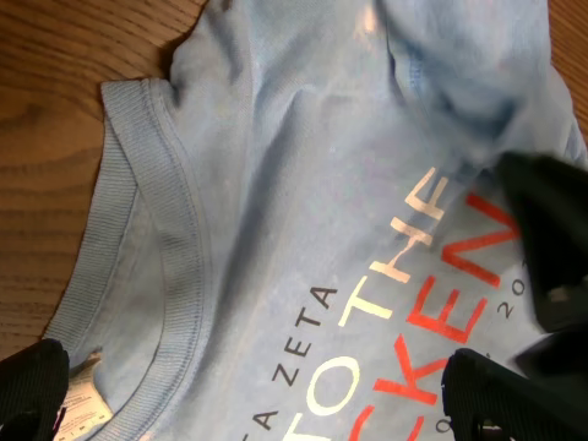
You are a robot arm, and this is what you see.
- Tell me the distance from the viewpoint to the spot at pixel (479, 177).
A: 22.8 cm B: 49.2 cm C: 33.5 cm D: 72.3 cm
- A
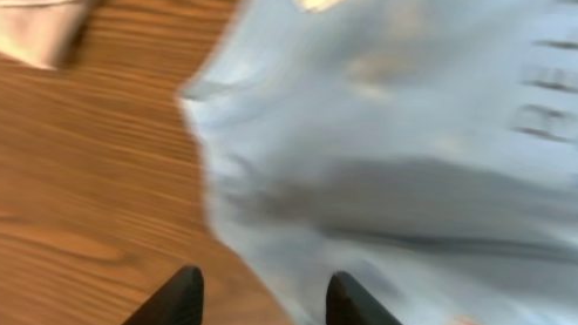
- Tell me the distance from the viewpoint to the spot at pixel (131, 289).
A: 13.5 cm B: 23.2 cm C: 39.8 cm D: 7.9 cm
- B
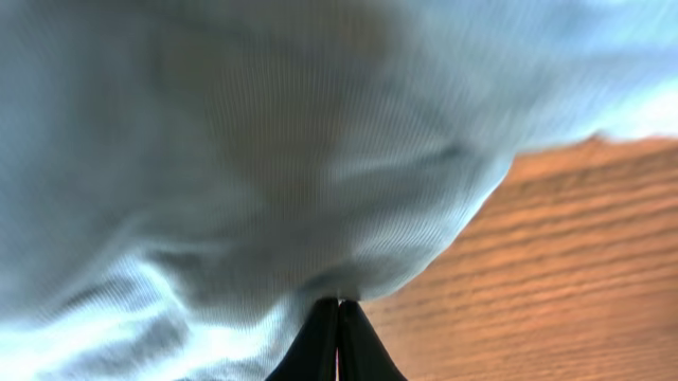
- Tell me the distance from the viewpoint to the spot at pixel (592, 219).
A: 19.9 cm B: 10.3 cm C: 5.4 cm D: 2.8 cm
- B
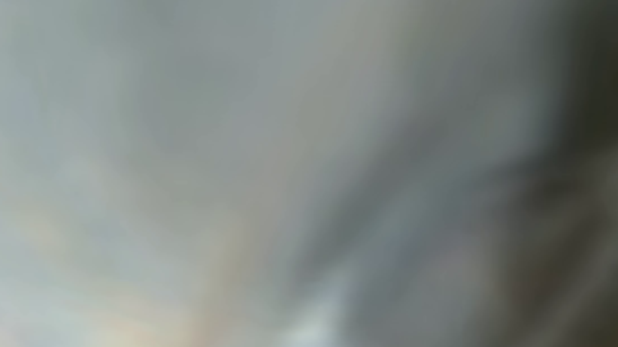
- Tell me the distance from the viewpoint to the spot at pixel (80, 226).
A: 62.2 cm B: 14.2 cm C: 130.4 cm D: 29.7 cm
- B
